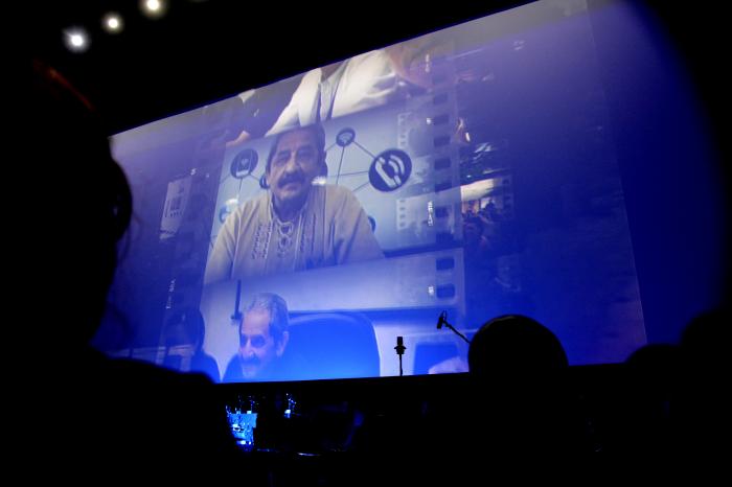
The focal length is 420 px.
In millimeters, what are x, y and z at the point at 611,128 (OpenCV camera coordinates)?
(1645, -775, 2793)

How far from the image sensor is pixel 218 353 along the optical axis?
11.3 feet

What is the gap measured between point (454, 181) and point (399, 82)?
3.65 ft

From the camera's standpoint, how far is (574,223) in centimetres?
270

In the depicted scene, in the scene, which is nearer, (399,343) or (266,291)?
(399,343)

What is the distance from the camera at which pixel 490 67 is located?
129 inches

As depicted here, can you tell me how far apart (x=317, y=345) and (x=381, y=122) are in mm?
1889

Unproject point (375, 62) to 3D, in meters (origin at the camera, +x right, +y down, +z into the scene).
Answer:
(0.09, -1.64, 3.77)

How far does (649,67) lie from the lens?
112 inches

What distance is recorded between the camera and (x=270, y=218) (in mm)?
3680

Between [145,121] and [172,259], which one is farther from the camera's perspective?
[145,121]

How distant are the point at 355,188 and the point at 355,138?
48 centimetres

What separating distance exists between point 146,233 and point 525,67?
3.90 m

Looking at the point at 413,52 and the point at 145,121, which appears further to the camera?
the point at 145,121

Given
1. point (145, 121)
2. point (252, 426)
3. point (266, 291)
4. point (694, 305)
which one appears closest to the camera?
point (694, 305)

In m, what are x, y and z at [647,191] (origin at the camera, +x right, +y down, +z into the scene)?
(1.76, -0.32, 2.60)

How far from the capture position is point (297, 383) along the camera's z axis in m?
3.05

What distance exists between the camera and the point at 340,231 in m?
3.38

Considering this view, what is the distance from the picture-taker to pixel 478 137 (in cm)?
315

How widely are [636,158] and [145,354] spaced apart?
4171mm

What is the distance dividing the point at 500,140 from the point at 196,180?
2988 millimetres

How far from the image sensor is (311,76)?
4.12 m

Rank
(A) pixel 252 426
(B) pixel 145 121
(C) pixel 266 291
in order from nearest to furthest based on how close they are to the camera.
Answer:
(A) pixel 252 426 → (C) pixel 266 291 → (B) pixel 145 121
